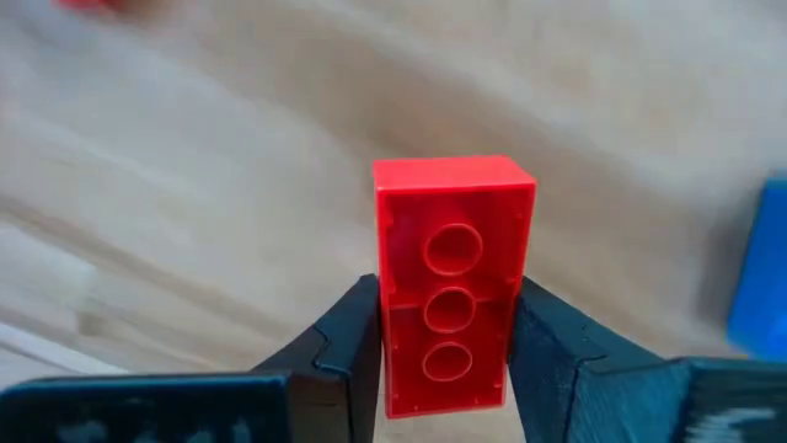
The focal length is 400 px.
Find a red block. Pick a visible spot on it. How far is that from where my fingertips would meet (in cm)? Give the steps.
Where the fingertips would meet: at (440, 290), depth ~ 10.9 cm
Red block: at (455, 202), depth ~ 7.9 cm
Forward = object depth - fingertip depth = 7.9 - 10.9 = -3.0 cm
Right of the fingertips ~ 0.0 cm
Down from the fingertips ~ -2.3 cm
Total distance = sqrt(forward**2 + right**2 + down**2) = sqrt((-3.0)**2 + 0.0**2 + (-2.3)**2) = 3.8 cm
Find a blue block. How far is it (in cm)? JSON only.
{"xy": [758, 315], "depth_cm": 14.5}
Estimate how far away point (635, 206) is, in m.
0.151
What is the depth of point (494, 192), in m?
0.079
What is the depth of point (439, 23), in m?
0.137
